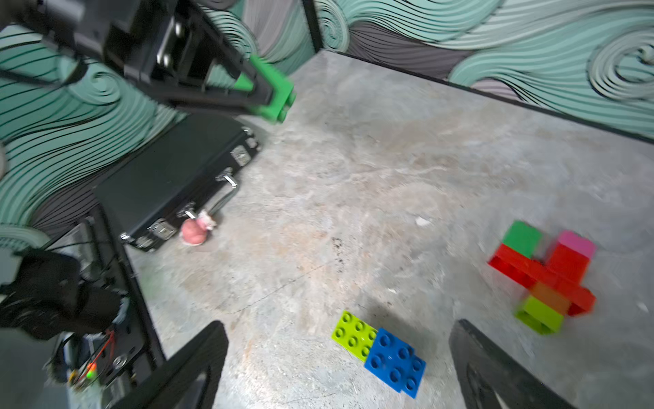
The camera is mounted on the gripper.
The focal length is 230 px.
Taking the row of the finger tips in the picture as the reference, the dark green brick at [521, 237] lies above it.
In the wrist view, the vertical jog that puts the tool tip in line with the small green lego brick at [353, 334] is 14 centimetres down.
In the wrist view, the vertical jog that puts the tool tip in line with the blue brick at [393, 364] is 11 centimetres down.
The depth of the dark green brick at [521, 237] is 30 centimetres.
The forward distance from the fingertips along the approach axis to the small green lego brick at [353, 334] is 10 centimetres.
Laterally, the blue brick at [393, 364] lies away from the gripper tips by 5 centimetres to the right.
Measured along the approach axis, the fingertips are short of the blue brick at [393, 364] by 5 centimetres.
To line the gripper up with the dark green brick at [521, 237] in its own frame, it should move 24 centimetres to the right and 8 centimetres down.
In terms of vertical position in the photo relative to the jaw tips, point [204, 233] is further up.
